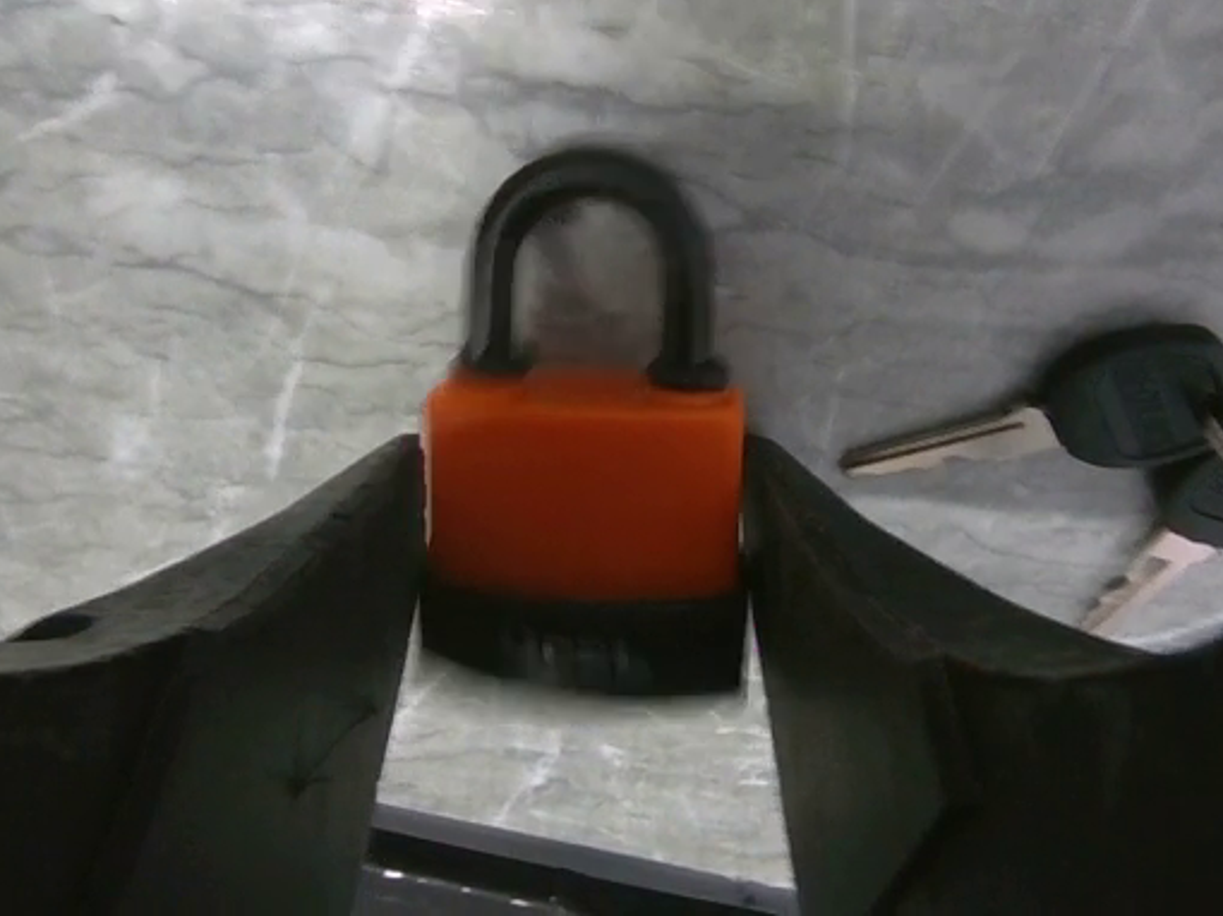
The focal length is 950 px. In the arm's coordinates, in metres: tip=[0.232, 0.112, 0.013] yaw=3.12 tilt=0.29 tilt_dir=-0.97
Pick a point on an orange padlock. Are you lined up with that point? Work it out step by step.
Orange padlock: pixel (583, 483)
Going straight down, the gripper lands at: (583, 452)
Offset right in the picture ≈ 0.005 m
Offset up in the picture ≈ 0.014 m (measured parallel to the ground, though from here the point appears below the landing spot)
Picture right, in the arm's axes = (cos(yaw), sin(yaw)) = (cos(3.12), sin(3.12)) = (-1.000, 0.022)
Picture up, in the arm's axes = (-sin(yaw), cos(yaw)) = (-0.022, -1.000)
Move = offset right * picture right + offset up * picture up = 0.005 * (-1.000, 0.022) + 0.014 * (-0.022, -1.000) = (-0.005, -0.014) m
New position = tip + move = (0.232, 0.112) + (-0.005, -0.014) = (0.227, 0.098) m
Distance to move = sqrt((-0.005)^2 + (-0.014)^2) = 0.015 m
Lined up (within 0.02 m)? 0.015 < 0.02, so yes
